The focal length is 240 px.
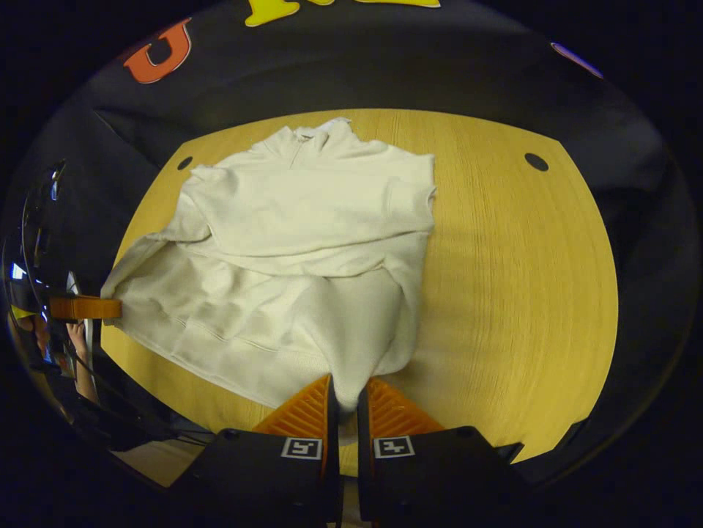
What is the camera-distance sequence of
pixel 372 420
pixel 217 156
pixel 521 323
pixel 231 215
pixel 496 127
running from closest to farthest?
pixel 372 420
pixel 521 323
pixel 231 215
pixel 496 127
pixel 217 156

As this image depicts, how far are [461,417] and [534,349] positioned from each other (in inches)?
5.25

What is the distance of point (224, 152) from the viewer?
46.7 cm

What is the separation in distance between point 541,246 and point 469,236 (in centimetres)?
12.5

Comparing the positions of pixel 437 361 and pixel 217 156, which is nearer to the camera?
pixel 437 361

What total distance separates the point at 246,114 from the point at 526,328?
0.79 m

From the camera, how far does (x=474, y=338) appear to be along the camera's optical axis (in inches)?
9.35

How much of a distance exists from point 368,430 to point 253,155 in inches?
20.87

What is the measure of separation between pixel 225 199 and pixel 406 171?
0.982 feet

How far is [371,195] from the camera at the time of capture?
32.4 centimetres

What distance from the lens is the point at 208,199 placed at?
33.2 cm

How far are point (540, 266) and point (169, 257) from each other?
0.55 metres

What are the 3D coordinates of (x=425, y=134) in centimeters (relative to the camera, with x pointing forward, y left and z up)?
(38.3, -14.7, 28.9)

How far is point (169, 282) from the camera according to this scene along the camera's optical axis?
0.872ft

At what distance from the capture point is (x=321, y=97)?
1.385 ft

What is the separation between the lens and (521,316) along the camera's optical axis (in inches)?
9.21

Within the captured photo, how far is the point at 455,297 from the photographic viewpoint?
261 mm

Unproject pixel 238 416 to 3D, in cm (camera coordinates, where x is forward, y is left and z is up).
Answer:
(23.4, 15.7, -24.1)

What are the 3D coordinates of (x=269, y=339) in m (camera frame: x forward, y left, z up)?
(0.222, 0.085, -0.088)

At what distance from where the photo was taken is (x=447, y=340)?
0.24m

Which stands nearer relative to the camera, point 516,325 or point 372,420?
point 372,420

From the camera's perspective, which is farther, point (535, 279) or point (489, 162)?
point (489, 162)

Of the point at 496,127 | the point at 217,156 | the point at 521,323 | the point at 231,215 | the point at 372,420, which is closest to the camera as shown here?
the point at 372,420
